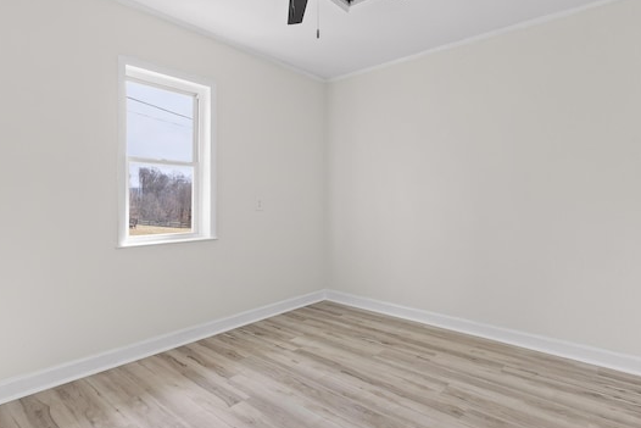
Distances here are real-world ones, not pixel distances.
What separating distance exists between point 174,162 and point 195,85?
731mm

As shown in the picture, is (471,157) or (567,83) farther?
(471,157)

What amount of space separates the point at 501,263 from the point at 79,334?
3.43 m

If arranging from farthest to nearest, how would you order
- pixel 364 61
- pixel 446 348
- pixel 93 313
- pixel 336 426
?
pixel 364 61, pixel 446 348, pixel 93 313, pixel 336 426

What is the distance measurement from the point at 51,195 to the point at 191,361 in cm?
158

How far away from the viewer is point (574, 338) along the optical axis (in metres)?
2.95

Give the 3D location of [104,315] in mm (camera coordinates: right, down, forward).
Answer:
(-1621, 753, 2716)

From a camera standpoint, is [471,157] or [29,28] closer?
[29,28]

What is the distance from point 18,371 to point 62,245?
81 centimetres

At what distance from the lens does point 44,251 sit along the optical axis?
7.91 ft

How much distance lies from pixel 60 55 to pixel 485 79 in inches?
135

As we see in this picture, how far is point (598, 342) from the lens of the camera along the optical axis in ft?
9.36

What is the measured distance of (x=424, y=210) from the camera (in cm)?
376

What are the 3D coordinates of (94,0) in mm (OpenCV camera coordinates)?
(-1657, -1563, 2552)

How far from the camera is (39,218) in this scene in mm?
2383

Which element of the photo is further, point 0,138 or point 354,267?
point 354,267

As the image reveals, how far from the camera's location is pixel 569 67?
113 inches

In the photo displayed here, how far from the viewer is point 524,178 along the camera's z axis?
3140 mm

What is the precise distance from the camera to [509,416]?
2.19 m

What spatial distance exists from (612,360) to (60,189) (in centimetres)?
417

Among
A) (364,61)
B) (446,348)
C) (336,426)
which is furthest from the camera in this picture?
(364,61)

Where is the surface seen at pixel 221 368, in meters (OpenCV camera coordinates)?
(-0.75, 1.15, 2.75)

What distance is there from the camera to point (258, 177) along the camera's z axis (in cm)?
382
